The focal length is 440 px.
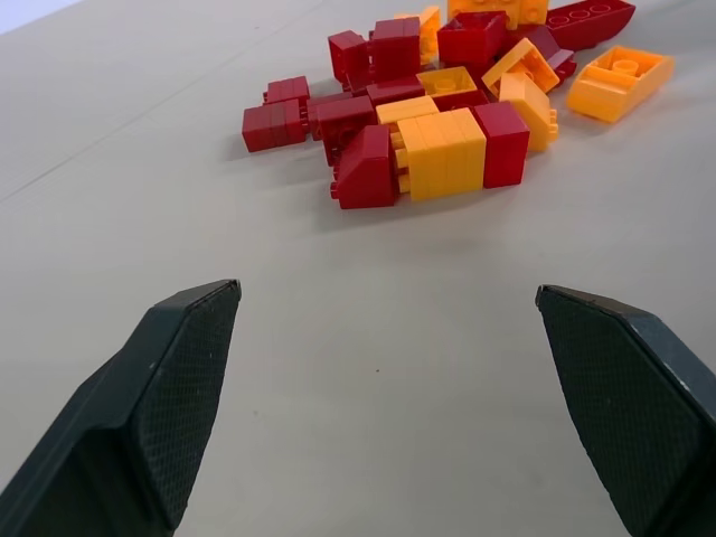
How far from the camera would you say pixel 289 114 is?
27.5 cm

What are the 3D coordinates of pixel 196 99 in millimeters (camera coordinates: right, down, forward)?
(-129, -137, 353)

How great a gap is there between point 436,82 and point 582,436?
0.227 meters

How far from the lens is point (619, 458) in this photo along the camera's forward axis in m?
0.071

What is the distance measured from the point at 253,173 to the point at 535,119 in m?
0.162

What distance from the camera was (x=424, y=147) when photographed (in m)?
0.204

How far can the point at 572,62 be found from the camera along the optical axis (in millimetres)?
268

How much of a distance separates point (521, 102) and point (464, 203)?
0.057m

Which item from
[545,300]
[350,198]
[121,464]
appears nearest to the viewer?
[121,464]

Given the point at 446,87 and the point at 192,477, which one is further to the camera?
the point at 446,87

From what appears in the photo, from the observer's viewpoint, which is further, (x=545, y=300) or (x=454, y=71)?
(x=454, y=71)

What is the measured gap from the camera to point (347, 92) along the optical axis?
0.297 metres

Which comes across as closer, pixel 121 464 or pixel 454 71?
pixel 121 464

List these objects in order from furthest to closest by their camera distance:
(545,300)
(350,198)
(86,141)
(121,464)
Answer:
1. (86,141)
2. (350,198)
3. (545,300)
4. (121,464)

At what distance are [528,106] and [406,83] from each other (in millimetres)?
74

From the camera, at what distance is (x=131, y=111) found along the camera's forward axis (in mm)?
359

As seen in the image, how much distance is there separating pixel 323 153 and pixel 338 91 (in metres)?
0.079

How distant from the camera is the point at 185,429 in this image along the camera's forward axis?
71 millimetres

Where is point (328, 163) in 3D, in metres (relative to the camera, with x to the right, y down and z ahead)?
(-0.017, -0.062, 0.259)

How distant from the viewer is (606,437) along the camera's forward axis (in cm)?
7.5

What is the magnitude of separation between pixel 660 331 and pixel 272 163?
240 mm

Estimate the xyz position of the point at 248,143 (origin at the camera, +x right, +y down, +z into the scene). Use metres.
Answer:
(-0.069, -0.080, 0.279)

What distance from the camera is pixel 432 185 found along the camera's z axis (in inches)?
8.52
